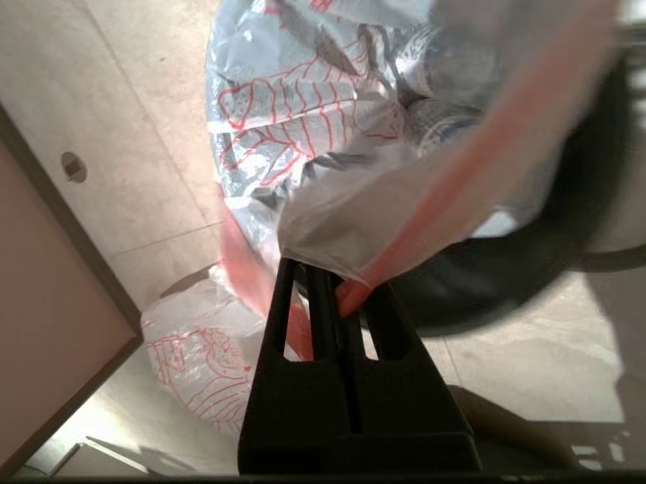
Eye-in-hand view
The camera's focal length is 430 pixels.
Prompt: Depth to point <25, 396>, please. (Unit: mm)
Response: About 674 mm

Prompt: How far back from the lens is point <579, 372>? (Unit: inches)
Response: About 23.7 in

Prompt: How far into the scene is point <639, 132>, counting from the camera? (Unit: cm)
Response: About 44.6 cm

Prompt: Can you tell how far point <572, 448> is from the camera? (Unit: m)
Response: About 0.667 m

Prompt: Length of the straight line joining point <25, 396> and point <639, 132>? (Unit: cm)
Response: About 91.3 cm

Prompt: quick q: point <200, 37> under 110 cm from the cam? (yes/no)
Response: Yes

